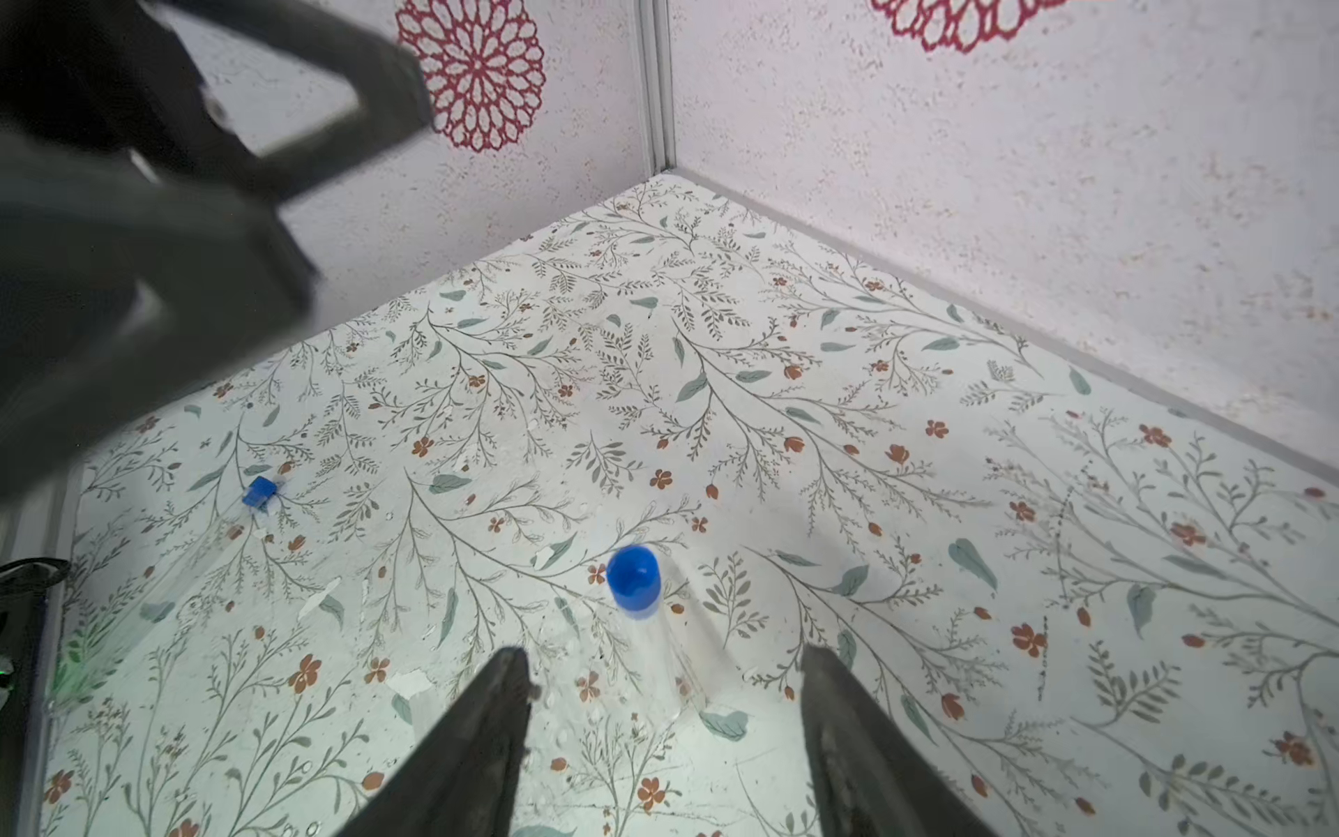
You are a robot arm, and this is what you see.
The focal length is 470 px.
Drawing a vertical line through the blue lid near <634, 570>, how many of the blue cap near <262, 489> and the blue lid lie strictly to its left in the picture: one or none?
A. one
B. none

A

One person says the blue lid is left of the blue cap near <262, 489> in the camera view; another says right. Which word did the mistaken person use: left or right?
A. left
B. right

A

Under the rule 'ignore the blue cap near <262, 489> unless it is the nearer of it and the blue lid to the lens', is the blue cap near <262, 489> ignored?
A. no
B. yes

B

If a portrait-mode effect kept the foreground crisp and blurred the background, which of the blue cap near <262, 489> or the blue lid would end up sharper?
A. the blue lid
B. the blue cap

A

